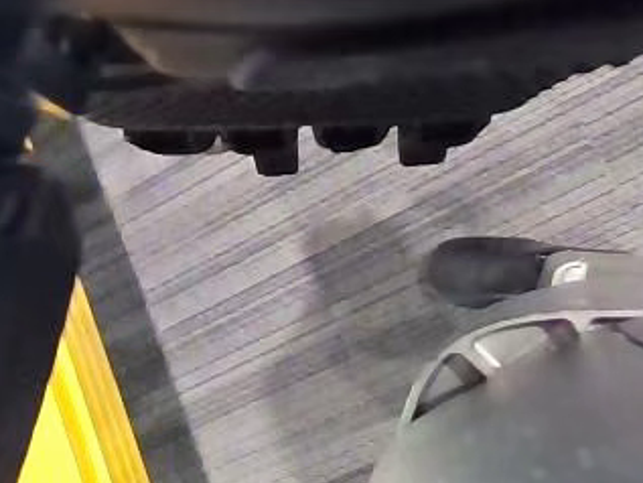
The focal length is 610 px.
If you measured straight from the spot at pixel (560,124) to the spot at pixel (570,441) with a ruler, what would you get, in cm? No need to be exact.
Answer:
50 cm
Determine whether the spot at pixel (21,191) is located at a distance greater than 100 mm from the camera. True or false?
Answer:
false
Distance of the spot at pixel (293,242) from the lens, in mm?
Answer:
638 mm
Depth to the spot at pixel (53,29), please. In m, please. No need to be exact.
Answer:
0.05 m
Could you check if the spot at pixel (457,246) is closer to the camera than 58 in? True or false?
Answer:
true
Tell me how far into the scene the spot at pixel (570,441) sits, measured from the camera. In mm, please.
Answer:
156 mm
